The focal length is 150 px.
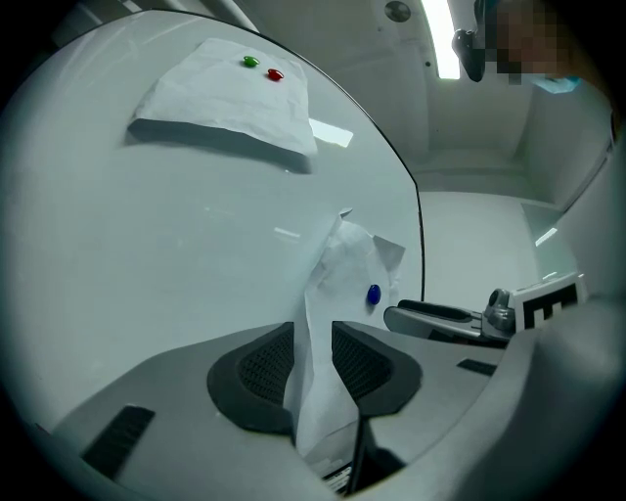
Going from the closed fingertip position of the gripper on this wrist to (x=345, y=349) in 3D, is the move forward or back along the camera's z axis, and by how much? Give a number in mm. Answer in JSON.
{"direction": "back", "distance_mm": 19}

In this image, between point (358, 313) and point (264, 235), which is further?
point (358, 313)

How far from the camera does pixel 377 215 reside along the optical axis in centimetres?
24.6

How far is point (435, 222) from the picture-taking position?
1180 mm

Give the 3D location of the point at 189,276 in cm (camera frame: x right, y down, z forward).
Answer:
(-8.7, 1.9, 8.4)

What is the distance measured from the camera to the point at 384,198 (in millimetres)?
280

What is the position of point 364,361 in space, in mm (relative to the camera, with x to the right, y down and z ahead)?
(29, 64, 70)

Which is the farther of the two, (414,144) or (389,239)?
(414,144)

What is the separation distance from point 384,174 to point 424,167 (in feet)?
6.583

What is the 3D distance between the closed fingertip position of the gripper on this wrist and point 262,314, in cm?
5.0

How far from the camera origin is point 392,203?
30.4cm

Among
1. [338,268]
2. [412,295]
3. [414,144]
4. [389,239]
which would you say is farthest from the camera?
[414,144]

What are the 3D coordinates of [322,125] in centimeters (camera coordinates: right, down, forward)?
(1.3, -20.0, 19.7)

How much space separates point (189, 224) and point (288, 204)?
0.089m

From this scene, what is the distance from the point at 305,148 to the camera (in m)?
0.154

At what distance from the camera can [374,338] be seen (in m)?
0.079

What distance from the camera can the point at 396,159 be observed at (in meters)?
0.418

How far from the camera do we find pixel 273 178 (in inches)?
5.33

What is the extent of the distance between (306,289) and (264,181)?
0.110 metres

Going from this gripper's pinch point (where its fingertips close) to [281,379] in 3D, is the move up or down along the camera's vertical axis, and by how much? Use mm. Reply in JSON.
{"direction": "down", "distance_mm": 43}

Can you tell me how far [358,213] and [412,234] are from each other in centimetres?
25.9

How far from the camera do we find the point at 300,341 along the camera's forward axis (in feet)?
0.414

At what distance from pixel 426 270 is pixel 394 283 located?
114.2 cm

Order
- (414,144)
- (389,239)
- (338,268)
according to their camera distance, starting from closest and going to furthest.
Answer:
(338,268)
(389,239)
(414,144)

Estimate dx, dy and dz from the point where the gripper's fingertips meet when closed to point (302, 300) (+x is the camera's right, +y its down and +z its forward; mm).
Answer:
(-19, -5, 25)

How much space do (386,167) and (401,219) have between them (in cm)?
14.1

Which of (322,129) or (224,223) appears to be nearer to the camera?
(224,223)
